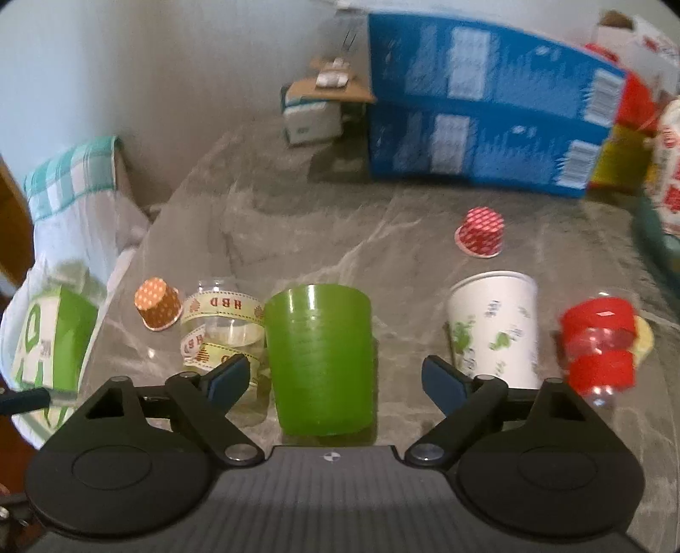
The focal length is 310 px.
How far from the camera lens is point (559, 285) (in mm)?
258

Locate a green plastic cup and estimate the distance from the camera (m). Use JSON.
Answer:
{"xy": [320, 362], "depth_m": 0.173}

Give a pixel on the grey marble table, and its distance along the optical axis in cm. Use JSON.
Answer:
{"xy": [382, 238], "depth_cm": 31.6}

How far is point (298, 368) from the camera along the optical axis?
17.4 cm

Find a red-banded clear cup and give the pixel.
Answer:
(599,345)

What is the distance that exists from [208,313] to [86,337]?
0.71 m

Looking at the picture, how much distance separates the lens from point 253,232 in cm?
34.1

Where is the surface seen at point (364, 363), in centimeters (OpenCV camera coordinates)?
(1.7, 4.7, 18.2)

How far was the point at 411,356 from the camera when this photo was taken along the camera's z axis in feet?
0.77

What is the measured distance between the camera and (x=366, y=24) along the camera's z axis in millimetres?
229

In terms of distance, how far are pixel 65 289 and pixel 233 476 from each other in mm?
876

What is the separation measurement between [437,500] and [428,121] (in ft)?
1.16

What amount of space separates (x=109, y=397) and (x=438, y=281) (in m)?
0.26

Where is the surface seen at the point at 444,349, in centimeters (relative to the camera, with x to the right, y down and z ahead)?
(8.5, 5.2, 23.4)

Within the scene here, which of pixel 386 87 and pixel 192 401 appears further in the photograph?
pixel 386 87

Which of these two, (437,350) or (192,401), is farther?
(437,350)

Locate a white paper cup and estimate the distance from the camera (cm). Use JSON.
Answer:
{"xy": [497, 328], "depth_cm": 17.4}

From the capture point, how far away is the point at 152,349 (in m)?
0.26

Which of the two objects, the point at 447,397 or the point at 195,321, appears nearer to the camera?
the point at 447,397

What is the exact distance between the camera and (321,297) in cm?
18.8

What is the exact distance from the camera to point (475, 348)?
17.9 cm
